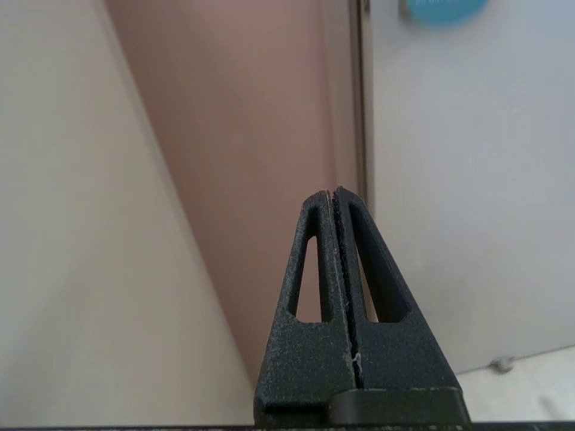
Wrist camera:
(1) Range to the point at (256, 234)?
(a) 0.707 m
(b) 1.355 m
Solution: a
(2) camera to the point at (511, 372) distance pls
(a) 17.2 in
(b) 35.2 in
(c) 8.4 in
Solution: b
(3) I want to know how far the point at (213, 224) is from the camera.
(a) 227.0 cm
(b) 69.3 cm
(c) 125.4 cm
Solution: b
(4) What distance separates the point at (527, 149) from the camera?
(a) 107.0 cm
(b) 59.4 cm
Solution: b
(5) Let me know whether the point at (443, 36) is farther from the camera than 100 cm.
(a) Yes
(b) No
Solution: b
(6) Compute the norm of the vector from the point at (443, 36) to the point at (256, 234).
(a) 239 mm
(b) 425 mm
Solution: b
